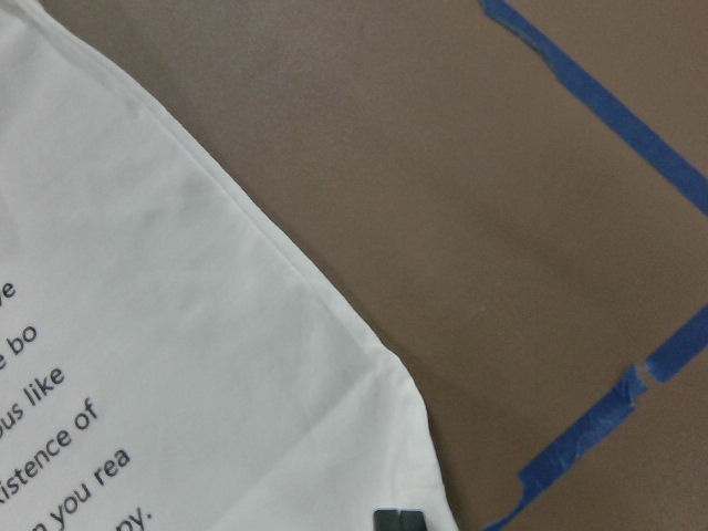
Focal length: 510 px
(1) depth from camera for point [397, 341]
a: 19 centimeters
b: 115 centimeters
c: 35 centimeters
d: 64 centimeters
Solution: a: 19 centimeters
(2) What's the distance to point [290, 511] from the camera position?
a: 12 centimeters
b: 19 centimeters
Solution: b: 19 centimeters
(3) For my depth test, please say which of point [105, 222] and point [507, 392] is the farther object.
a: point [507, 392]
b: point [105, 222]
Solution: b: point [105, 222]
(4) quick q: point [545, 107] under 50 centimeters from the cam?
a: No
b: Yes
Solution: b: Yes
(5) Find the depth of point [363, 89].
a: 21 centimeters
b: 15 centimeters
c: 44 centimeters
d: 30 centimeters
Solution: a: 21 centimeters
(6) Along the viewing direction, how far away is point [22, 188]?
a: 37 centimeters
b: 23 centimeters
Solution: b: 23 centimeters
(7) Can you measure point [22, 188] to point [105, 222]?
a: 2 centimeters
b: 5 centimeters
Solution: b: 5 centimeters
